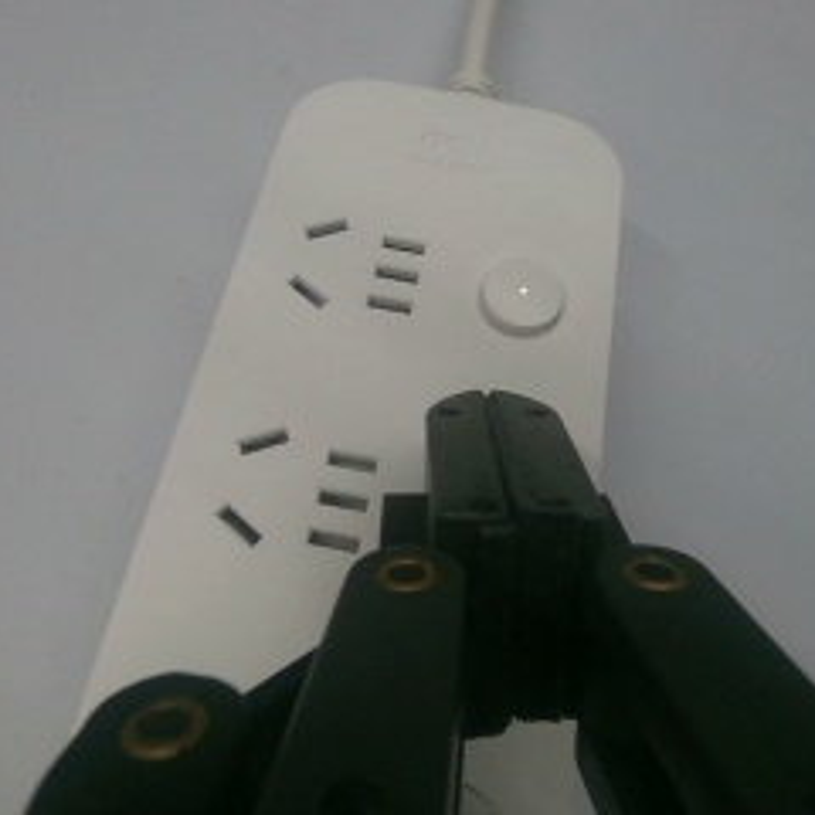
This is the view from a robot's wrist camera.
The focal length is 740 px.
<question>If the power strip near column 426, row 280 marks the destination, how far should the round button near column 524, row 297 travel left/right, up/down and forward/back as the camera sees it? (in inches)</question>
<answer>Left 0.7 in, then up 0.1 in, then forward 0.1 in</answer>
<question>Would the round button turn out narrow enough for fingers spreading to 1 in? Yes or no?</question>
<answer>Yes</answer>
